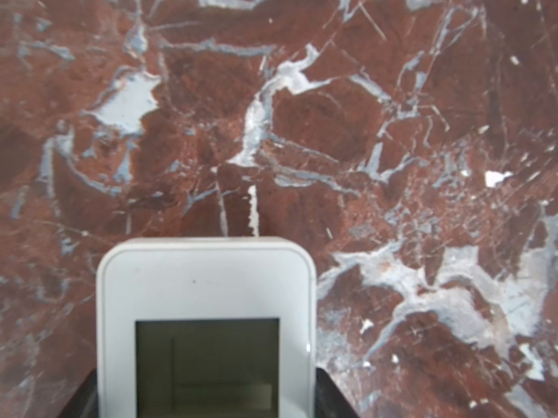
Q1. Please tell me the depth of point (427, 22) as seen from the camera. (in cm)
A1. 11.7 centimetres

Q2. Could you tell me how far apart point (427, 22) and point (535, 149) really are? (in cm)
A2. 5.3 centimetres

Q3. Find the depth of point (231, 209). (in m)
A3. 0.104 metres

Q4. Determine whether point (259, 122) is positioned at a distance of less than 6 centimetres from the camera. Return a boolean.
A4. false

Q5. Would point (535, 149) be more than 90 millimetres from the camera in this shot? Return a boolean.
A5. true

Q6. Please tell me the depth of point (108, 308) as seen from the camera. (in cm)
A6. 7.5 centimetres

